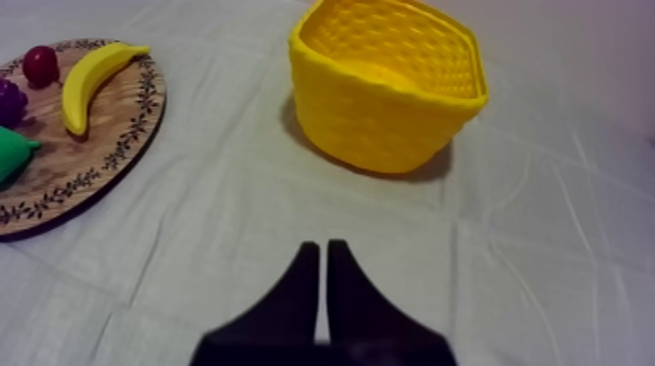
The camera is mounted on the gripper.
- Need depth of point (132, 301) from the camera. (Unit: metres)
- Estimated at 0.232 metres.
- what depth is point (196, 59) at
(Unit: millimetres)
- Depth: 421 millimetres.
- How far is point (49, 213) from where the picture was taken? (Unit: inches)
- Point (49, 213) sits about 9.5 inches away.
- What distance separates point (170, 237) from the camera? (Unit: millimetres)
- Close to 272 millimetres.
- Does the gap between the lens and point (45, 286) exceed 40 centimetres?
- Nope
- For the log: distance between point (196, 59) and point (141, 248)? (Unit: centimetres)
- I'd say 25.9 centimetres.
